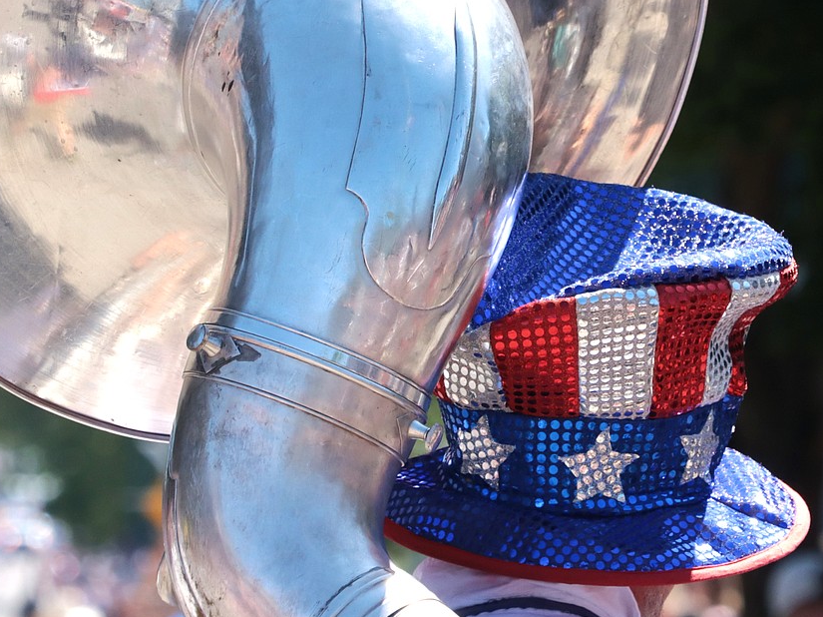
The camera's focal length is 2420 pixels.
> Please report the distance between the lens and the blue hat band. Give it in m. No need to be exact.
1.7 metres.
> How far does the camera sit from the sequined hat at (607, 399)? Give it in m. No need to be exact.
1.7 metres.
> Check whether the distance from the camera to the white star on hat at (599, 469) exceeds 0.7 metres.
Yes.
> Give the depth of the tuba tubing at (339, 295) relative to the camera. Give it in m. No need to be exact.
1.5 metres.
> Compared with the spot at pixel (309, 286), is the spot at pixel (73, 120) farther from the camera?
Yes.
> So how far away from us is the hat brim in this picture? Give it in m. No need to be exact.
1.7 metres.
